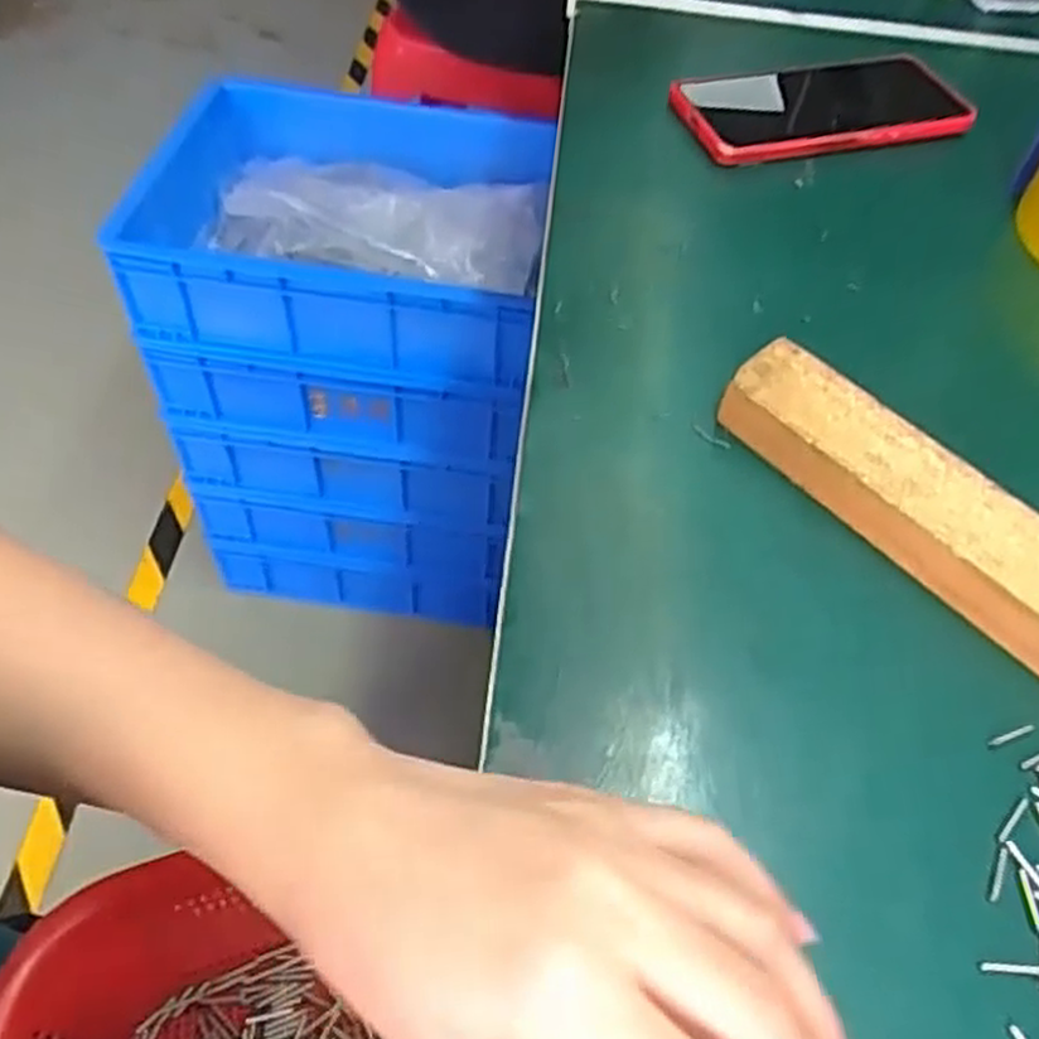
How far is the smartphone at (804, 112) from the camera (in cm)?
53.7
